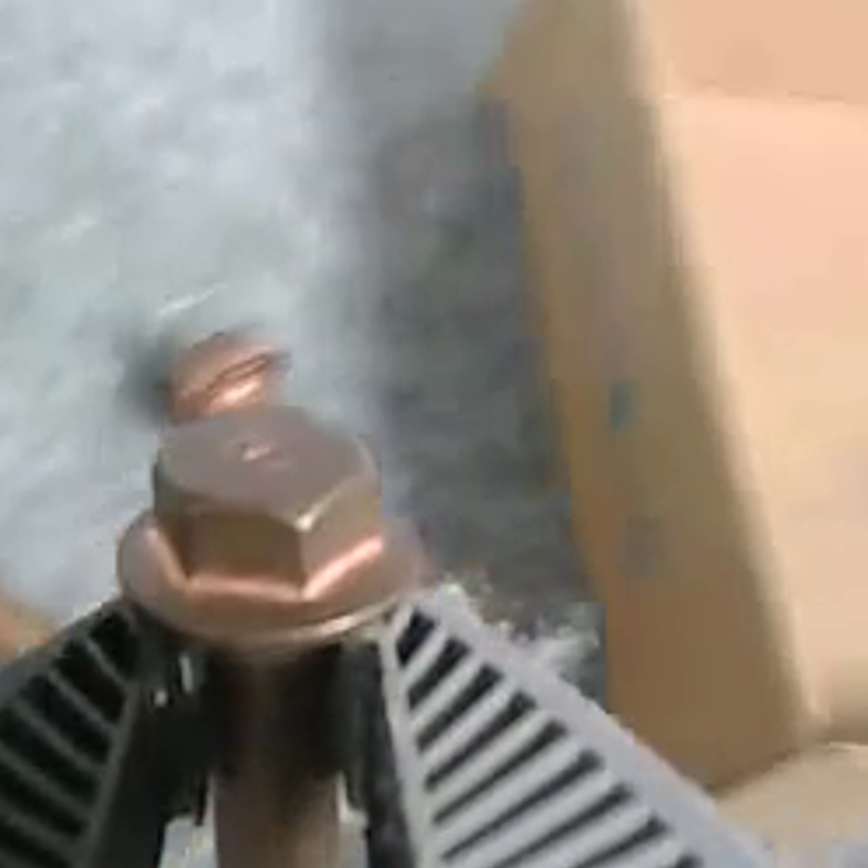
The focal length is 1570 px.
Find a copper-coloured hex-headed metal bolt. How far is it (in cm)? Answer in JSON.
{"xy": [236, 369], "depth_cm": 25.8}
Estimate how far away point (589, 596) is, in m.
0.262
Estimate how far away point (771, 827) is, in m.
0.234
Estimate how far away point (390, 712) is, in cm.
10.4
